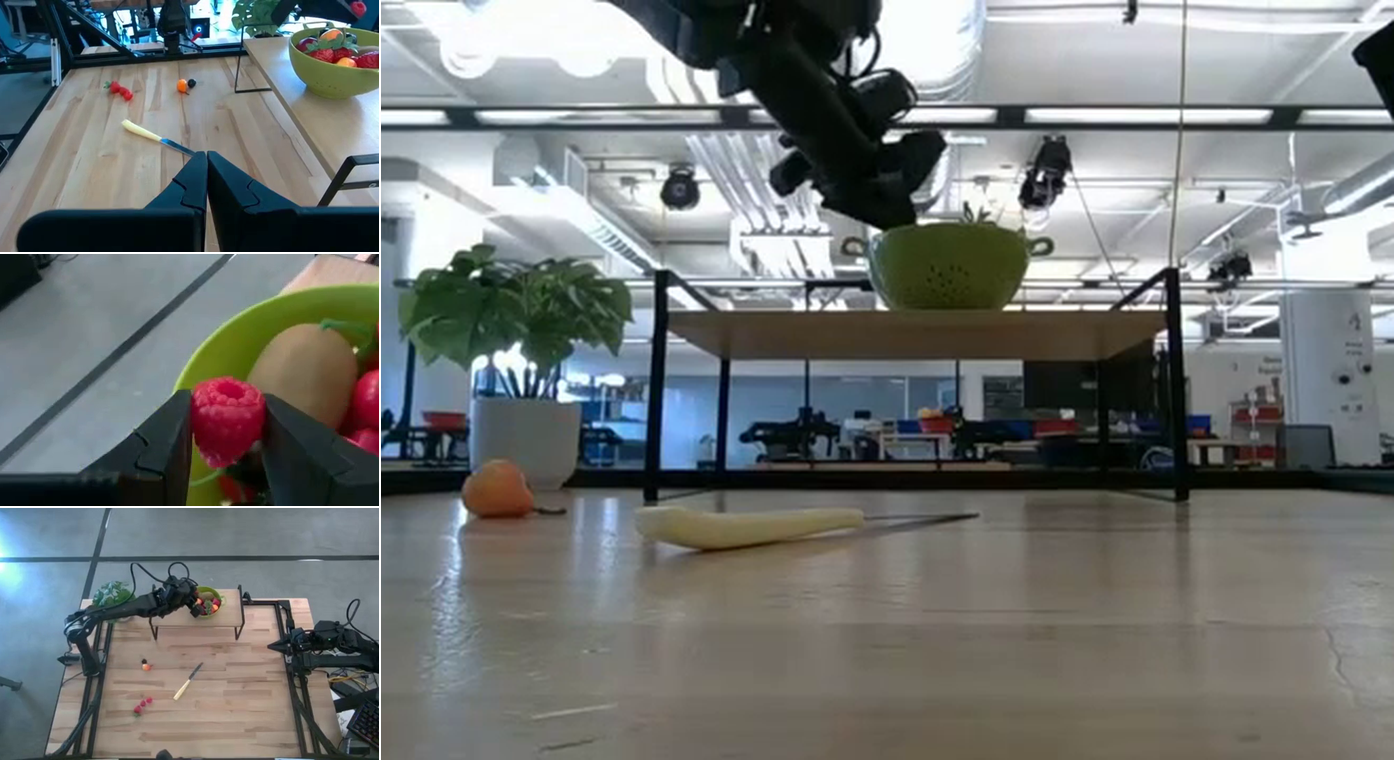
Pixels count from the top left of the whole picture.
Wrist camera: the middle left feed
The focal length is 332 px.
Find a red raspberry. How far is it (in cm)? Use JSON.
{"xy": [226, 418], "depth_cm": 9.3}
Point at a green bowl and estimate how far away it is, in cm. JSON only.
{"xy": [264, 334], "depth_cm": 17.3}
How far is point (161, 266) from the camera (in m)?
2.198
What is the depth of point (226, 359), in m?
0.174
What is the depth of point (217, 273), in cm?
200.9
